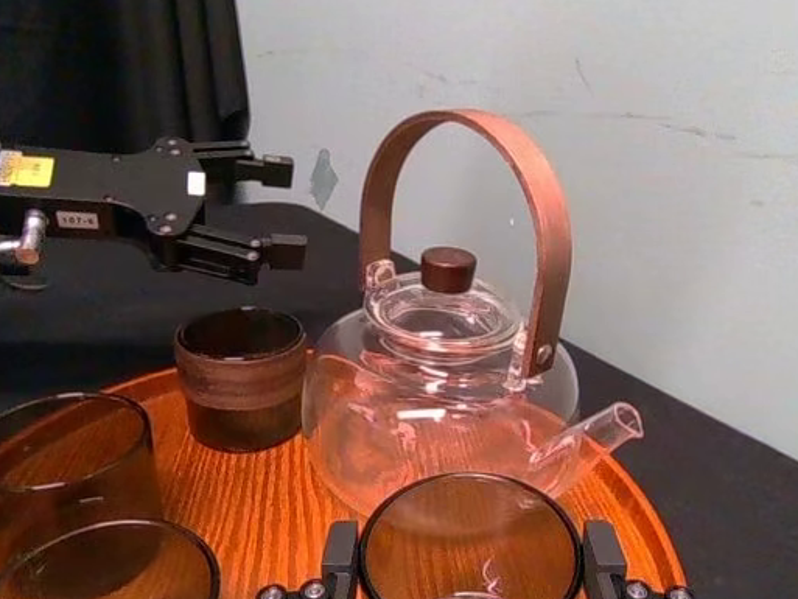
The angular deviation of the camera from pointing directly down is 68 degrees.
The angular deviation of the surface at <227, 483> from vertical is 89 degrees.
